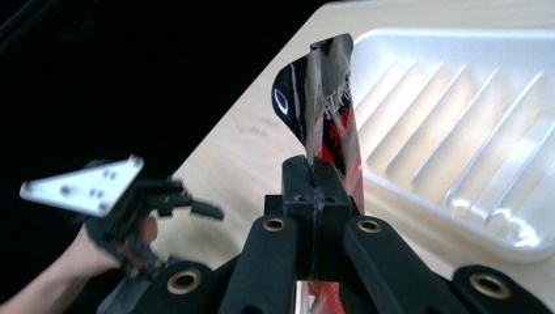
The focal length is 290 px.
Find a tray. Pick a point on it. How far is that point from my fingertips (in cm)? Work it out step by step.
Where the fingertips would meet: pixel (299, 173), depth ≈ 11.2 cm
Tray: pixel (453, 94), depth ≈ 28.8 cm
Forward = object depth - fingertip depth = 28.8 - 11.2 = 17.6 cm
Right of the fingertips ≈ 17.1 cm
Down from the fingertips ≈ -7.0 cm
Distance = sqrt(forward^2 + right^2 + down^2) = sqrt(17.6^2 + 17.1^2 + (-7.0)^2) = 25.5 cm
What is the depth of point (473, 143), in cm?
27.0
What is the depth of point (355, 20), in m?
0.53
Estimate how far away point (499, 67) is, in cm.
24.1
